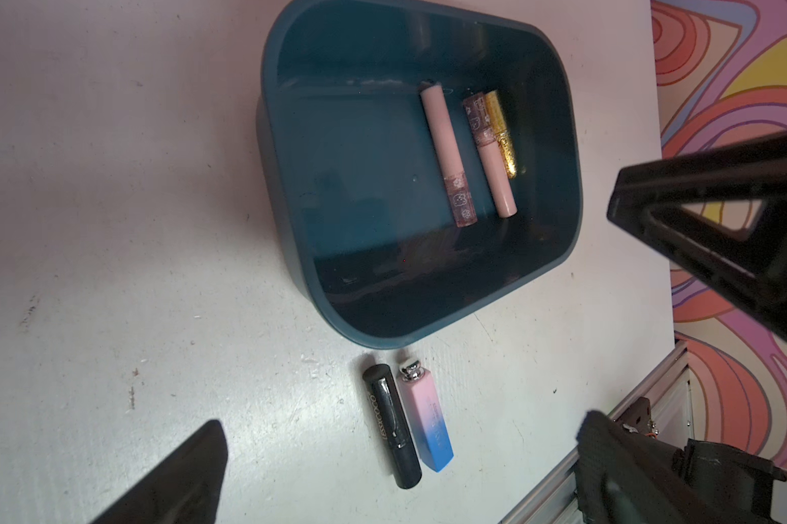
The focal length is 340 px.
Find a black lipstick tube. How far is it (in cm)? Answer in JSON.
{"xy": [384, 396], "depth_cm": 22.3}
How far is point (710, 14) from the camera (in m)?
0.53
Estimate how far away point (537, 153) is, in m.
0.30
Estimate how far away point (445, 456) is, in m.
0.25
